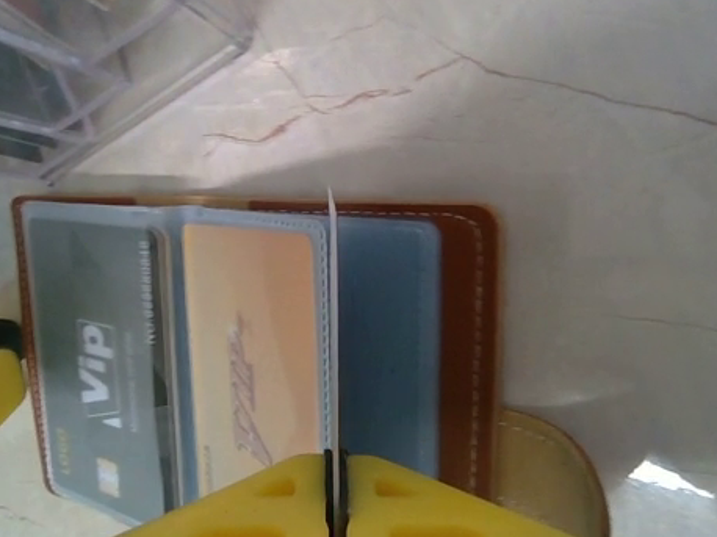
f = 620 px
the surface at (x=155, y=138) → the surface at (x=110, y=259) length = 35 millimeters
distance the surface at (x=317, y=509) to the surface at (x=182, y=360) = 90 millimeters
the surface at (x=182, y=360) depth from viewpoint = 153 millimeters
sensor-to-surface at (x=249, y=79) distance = 143 millimeters
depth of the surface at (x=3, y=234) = 209 millimeters
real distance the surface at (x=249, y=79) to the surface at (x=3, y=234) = 123 millimeters
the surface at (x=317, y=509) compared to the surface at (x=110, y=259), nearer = The surface at (x=317, y=509)
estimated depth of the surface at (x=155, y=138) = 162 millimeters
